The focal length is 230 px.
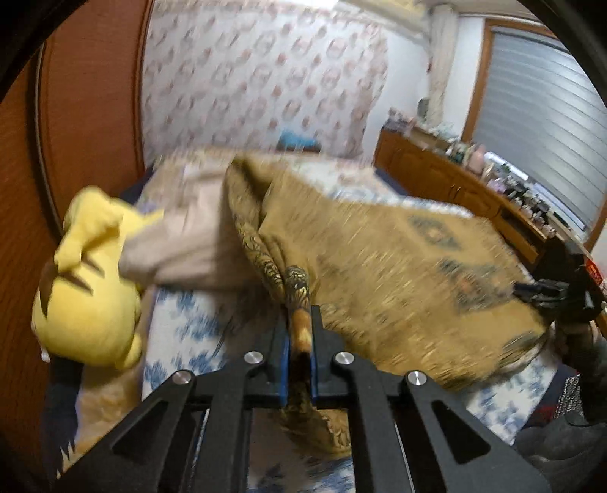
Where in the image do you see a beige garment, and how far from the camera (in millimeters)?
(189,235), 217 millimeters

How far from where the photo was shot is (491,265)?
0.308 m

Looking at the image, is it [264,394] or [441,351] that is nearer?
[264,394]

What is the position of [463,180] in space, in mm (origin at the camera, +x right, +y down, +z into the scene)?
(1136, -499, 1287)

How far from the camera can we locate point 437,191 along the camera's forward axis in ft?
5.002

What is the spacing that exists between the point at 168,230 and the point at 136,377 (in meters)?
0.315

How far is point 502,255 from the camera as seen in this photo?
1.119ft

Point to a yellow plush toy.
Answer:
[87, 295]

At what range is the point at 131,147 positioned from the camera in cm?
79.6

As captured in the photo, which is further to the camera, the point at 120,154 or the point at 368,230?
the point at 120,154

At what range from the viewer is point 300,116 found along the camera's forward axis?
6.044ft

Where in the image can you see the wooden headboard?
(87, 113)

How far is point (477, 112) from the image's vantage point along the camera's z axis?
1325 millimetres

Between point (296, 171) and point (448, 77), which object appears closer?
point (296, 171)

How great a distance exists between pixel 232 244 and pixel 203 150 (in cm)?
129.6

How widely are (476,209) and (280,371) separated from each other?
1.661 meters

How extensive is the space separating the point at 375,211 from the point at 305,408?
33.9cm

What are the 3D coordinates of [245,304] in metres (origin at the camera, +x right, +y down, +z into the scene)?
(-0.049, 0.046, 0.200)

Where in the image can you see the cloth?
[379, 273]

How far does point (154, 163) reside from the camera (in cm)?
105.7

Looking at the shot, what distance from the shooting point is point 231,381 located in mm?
64
